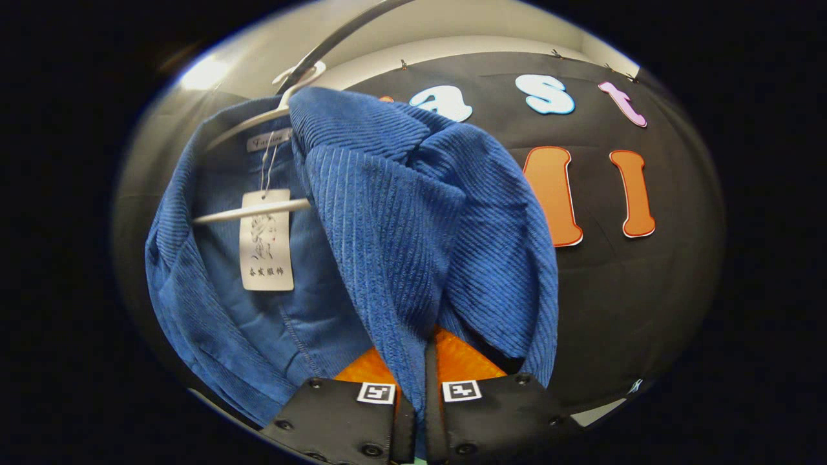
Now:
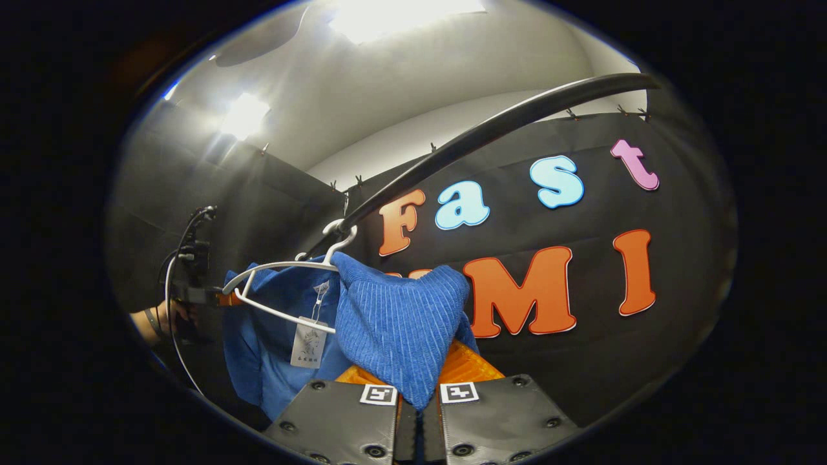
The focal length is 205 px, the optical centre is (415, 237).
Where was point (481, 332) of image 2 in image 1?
hidden
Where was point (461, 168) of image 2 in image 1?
[436, 76]
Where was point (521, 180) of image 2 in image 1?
[506, 88]
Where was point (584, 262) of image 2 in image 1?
[583, 168]
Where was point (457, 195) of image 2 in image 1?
[433, 97]
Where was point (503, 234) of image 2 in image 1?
[491, 131]
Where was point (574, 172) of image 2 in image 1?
[562, 90]
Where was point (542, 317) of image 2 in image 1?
hidden
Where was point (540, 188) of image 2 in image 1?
[528, 96]
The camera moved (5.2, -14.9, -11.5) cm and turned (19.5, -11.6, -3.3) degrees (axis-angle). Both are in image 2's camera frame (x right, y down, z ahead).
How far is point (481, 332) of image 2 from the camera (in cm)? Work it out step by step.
Match in image 1: hidden, so can't triangulate
Depth by eye ≈ 60.0 cm
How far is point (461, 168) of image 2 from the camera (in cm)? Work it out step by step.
Match in image 1: (436, 76)
Lens distortion: too large to triangulate
Depth by eye ≈ 89.6 cm
